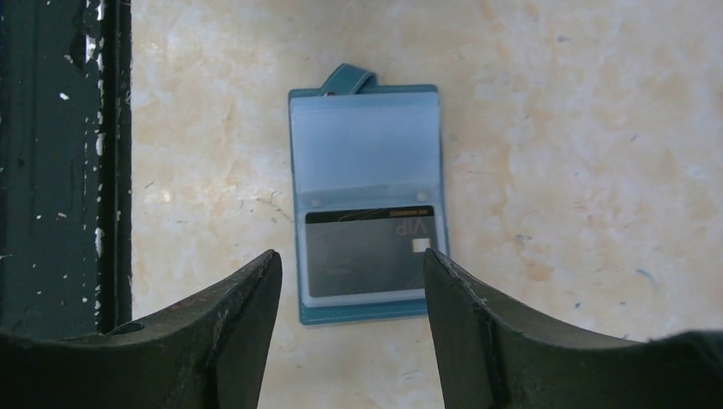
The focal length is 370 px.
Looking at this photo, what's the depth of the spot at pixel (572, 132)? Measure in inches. 10.8
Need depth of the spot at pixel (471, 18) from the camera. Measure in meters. 0.274
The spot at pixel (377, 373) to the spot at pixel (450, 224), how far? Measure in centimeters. 11.3
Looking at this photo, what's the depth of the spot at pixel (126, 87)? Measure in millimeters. 250
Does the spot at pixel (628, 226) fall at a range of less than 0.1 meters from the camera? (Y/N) N.
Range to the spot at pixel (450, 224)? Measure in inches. 10.3
